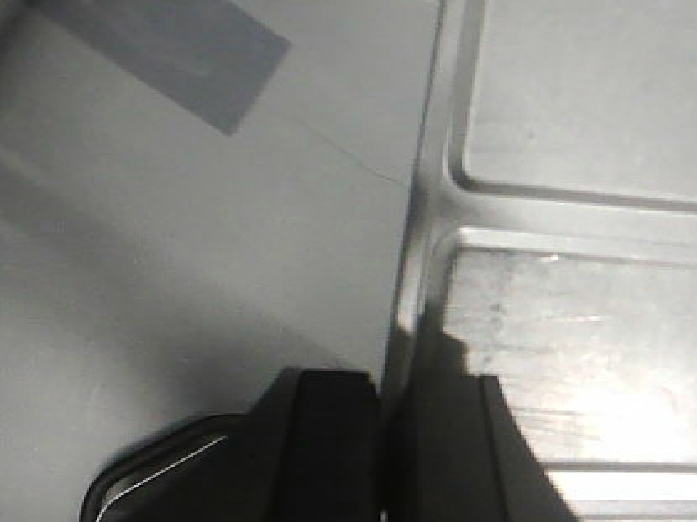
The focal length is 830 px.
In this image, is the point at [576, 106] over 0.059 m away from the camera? Yes
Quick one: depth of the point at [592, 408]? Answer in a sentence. The estimated depth of the point at [592, 408] from the camera is 0.150 m.
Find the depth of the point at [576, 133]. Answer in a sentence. The range from the camera to the point at [576, 133] is 0.142 m.
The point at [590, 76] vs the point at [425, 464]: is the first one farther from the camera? Yes
